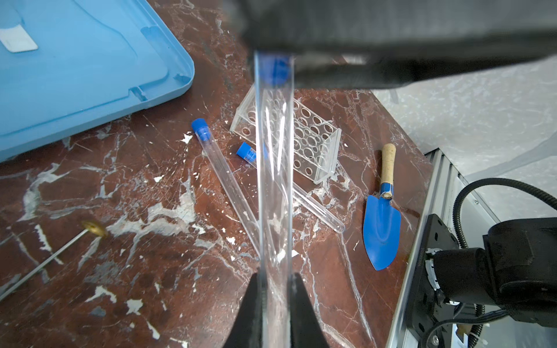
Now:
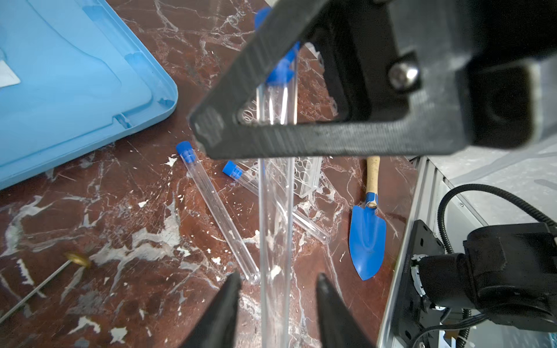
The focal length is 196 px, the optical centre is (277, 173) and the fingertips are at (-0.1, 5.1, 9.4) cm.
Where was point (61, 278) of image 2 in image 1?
[78, 247]
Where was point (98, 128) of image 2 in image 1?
[114, 99]
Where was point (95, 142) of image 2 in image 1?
[111, 113]
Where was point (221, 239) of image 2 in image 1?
[236, 220]
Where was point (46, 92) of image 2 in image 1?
[62, 60]
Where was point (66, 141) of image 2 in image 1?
[83, 110]
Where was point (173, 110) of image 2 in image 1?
[189, 86]
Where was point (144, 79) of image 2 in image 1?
[160, 53]
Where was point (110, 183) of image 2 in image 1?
[126, 155]
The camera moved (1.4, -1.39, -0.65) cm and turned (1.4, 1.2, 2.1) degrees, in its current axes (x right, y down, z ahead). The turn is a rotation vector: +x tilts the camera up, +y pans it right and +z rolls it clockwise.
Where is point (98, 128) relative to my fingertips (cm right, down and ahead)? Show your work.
Same point in image 1: (114, 99)
Lens distortion: small, but non-square pixels can throw off triangulation
Estimated depth ≈ 19.0 cm
Right of the camera ≈ -17.5 cm
Down from the camera ≈ -4.1 cm
Offset = (right, down, depth) - fingertips = (-17.5, -4.1, 19.0) - (-0.1, 5.1, 9.4) = (-17.4, -9.2, 9.6) cm
Between the fingers? no
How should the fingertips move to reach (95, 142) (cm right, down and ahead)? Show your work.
Same point in image 1: (111, 113)
Lens distortion: small, but non-square pixels can throw off triangulation
Estimated depth ≈ 17.6 cm
Right of the camera ≈ -16.4 cm
Down from the camera ≈ -2.6 cm
Offset = (right, down, depth) - fingertips = (-16.4, -2.6, 17.6) - (-0.1, 5.1, 9.4) = (-16.3, -7.7, 8.2) cm
Between the fingers? no
